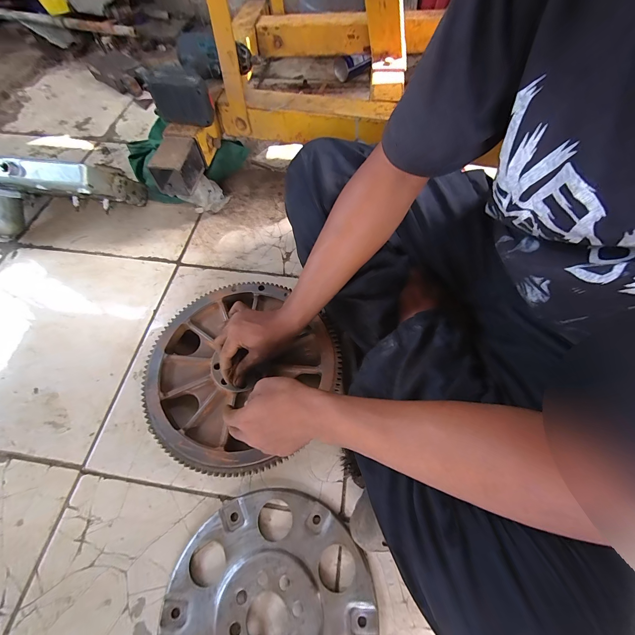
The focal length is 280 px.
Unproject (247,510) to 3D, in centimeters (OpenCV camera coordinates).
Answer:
(-9.8, 27.0, 39.5)

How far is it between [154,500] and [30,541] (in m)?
0.166

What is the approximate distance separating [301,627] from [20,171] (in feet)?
2.854

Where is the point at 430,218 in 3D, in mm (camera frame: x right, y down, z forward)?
(171, -149, 424)

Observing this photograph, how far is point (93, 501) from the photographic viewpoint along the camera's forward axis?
41.3 cm

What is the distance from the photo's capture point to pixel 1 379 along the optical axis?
1.646 ft

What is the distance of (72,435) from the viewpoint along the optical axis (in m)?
0.457

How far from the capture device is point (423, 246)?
44.0cm

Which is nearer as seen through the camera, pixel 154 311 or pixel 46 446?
pixel 46 446

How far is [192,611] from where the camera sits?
35.0 centimetres

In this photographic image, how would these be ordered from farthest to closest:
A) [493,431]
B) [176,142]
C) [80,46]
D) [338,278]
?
[80,46], [176,142], [338,278], [493,431]

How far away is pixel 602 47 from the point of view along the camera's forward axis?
0.166 metres

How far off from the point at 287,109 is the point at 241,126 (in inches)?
4.30

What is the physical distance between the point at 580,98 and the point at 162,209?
2.538 ft

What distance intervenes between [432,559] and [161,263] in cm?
66.6

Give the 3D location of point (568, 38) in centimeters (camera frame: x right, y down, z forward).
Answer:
(15.5, -17.2, 17.4)

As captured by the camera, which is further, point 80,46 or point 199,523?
point 80,46

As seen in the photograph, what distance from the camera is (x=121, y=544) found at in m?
0.388

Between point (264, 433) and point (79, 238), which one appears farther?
point (79, 238)

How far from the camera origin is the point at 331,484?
1.383 feet

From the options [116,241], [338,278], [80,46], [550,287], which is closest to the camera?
[550,287]

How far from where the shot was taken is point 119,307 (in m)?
0.566

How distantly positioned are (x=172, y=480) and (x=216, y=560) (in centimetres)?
12.4
